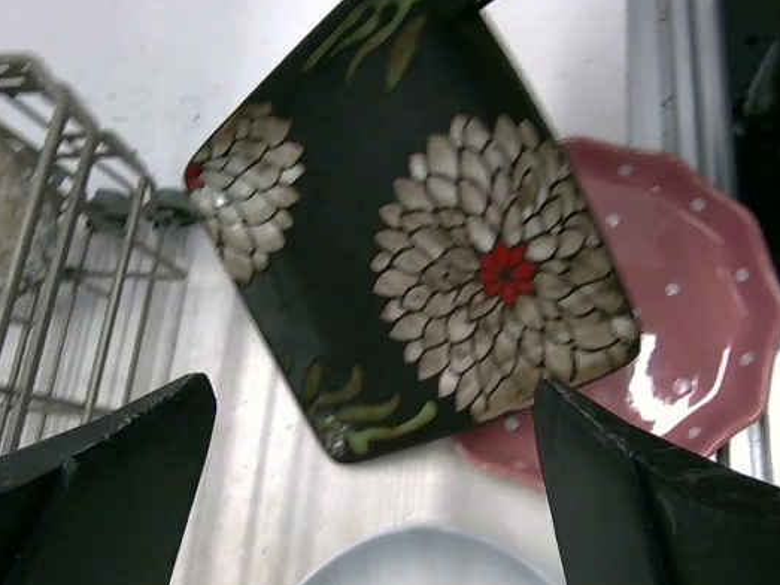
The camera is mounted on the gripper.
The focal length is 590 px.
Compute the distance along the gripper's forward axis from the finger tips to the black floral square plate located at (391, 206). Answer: About 14.2 cm.
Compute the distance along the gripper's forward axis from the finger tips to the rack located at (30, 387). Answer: About 4.8 cm.
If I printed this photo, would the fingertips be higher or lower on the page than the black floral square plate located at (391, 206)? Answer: The fingertips are lower in the photo.
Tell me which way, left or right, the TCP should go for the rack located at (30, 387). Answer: The answer is left.
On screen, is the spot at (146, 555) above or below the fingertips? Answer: The spot at (146, 555) appears below the fingertips in the shot.
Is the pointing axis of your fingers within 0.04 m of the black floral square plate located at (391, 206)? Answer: No
